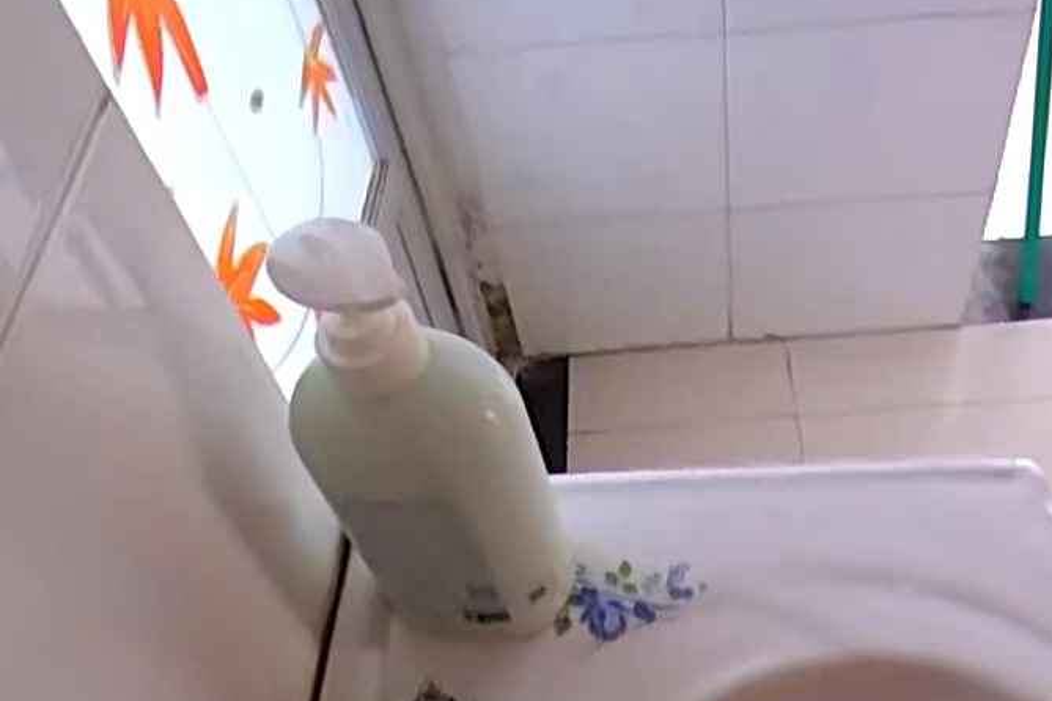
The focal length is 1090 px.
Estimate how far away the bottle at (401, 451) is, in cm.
43.6
